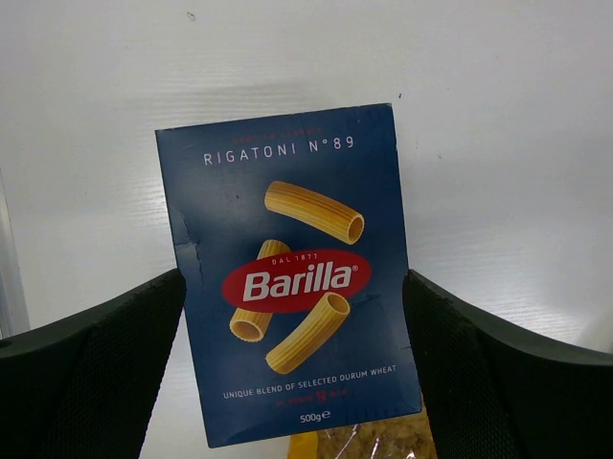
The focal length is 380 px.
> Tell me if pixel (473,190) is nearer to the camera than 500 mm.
yes
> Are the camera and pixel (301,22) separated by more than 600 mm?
no
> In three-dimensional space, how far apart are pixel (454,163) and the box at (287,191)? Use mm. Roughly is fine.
159
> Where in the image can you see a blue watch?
not in the image
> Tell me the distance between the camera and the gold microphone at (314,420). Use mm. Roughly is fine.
not in this picture
